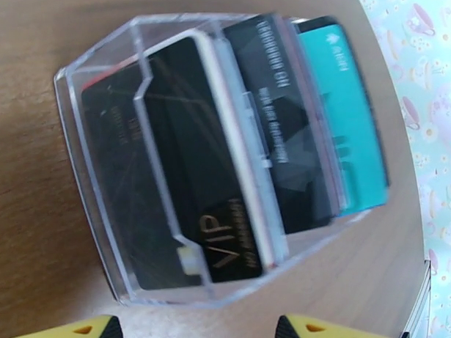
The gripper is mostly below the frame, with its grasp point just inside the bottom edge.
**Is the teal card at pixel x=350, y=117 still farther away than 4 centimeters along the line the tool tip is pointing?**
Yes.

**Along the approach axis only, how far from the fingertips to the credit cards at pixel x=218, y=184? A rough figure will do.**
3 centimeters.

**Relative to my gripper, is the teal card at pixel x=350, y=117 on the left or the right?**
Right.

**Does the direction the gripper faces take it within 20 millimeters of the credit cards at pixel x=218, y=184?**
No.

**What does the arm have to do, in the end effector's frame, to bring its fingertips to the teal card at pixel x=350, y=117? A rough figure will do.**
6 centimeters right, 5 centimeters up and 6 centimeters forward.

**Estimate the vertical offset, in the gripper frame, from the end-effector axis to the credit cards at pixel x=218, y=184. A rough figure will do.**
4 centimeters up.

